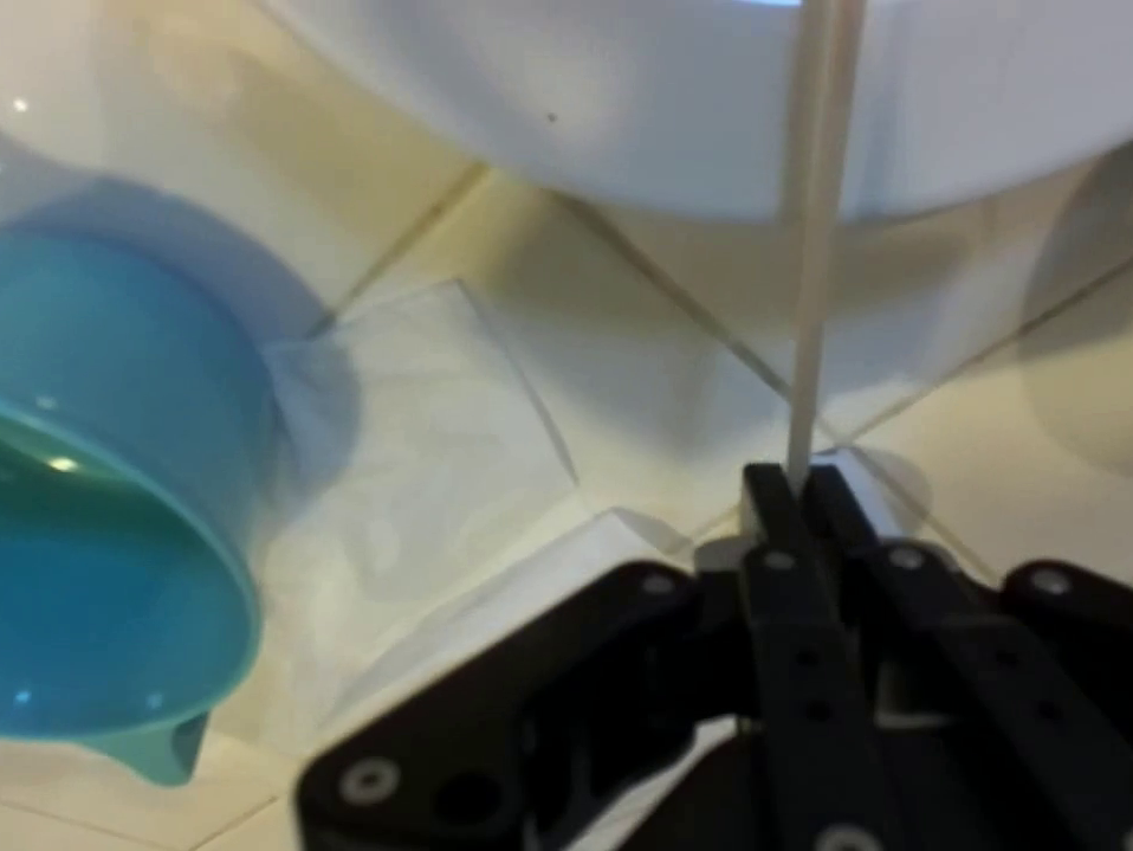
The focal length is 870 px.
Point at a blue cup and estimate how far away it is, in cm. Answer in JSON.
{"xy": [104, 320], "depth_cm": 14.9}
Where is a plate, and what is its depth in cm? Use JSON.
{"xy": [638, 135], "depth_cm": 14.3}
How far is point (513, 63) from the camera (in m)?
0.136
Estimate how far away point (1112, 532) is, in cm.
25.1
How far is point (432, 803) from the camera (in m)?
0.084
